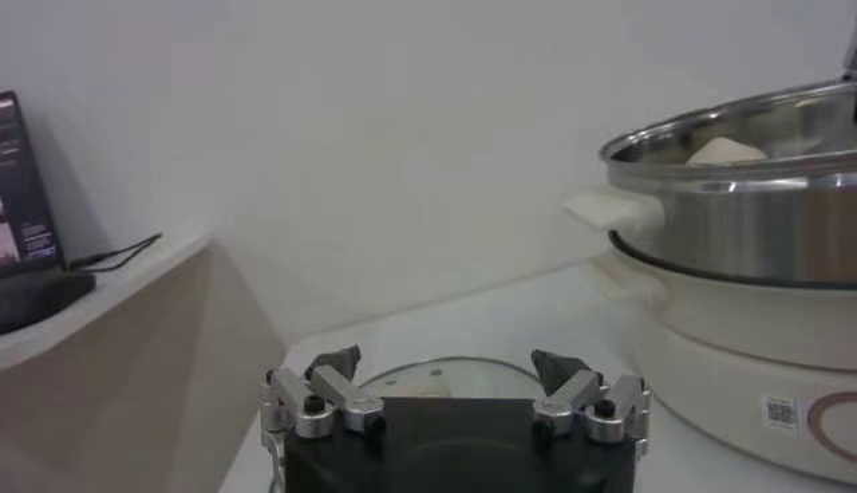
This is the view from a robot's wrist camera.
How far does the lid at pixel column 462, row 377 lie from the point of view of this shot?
Roughly 49.1 centimeters.
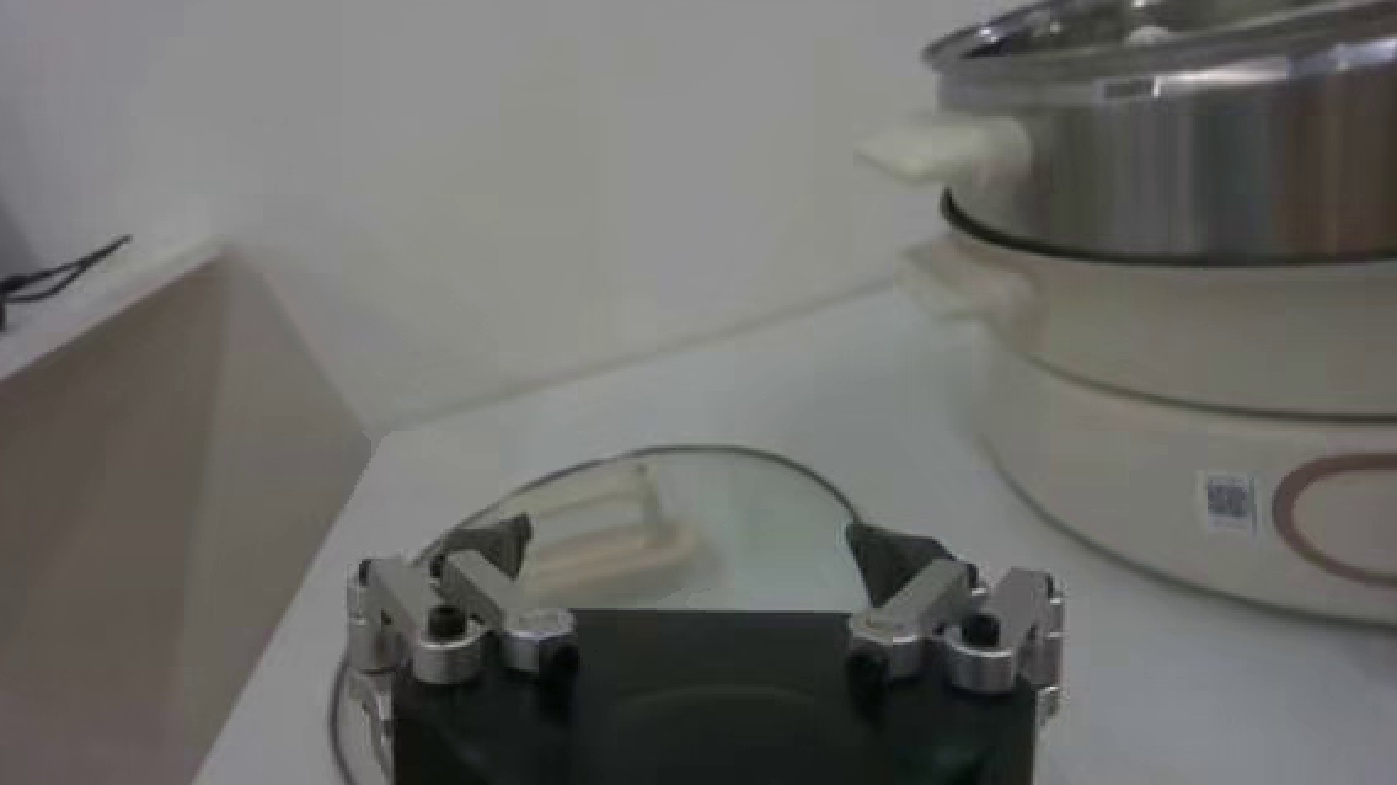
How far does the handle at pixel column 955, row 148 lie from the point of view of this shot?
Roughly 30.9 centimeters.
